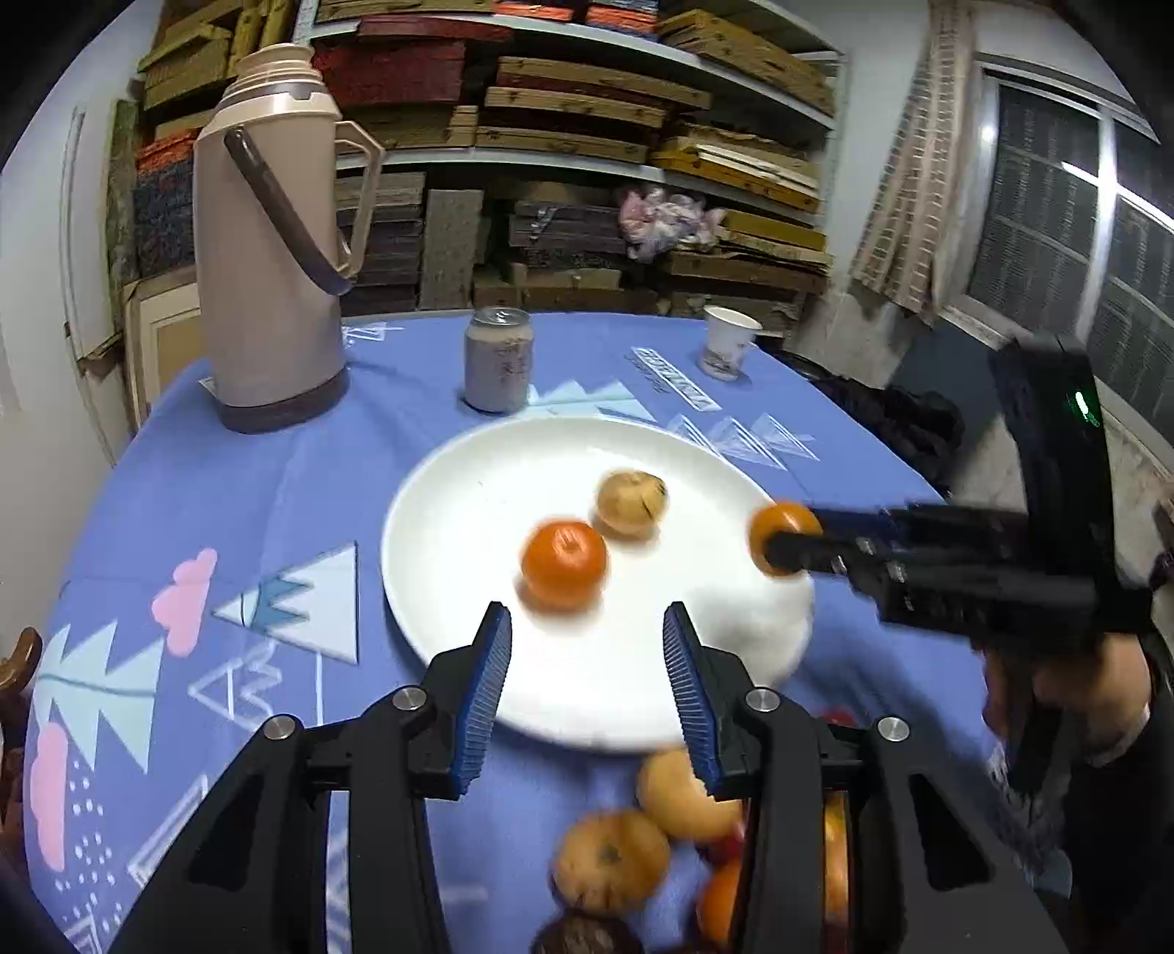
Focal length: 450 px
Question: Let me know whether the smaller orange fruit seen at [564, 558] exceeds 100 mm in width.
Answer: No

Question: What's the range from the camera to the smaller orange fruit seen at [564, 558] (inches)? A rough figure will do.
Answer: Its depth is about 9 in.

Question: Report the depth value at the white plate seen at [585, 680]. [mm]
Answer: It's roughly 216 mm from the lens.

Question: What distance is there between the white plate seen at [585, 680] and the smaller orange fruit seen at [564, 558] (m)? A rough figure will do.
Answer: Around 0.06 m.

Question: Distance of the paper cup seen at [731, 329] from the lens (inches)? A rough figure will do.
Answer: It's about 21 in away.

